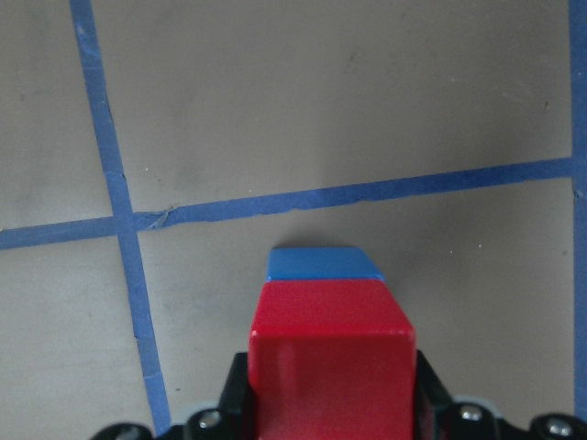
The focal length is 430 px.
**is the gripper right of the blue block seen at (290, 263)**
yes

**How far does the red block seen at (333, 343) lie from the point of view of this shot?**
around 5.2 inches

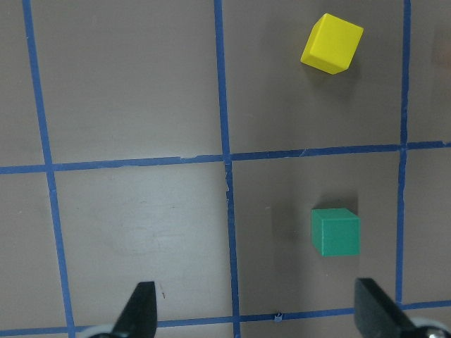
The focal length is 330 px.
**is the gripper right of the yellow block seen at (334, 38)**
no

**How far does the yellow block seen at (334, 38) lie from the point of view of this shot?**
around 14.9 inches

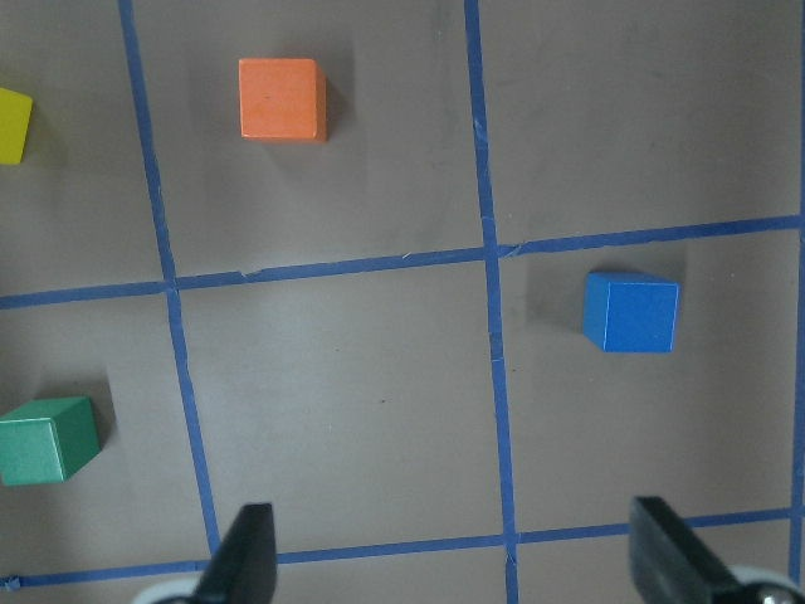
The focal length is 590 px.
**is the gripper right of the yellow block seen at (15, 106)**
yes

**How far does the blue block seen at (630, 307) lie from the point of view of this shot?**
around 15.6 inches

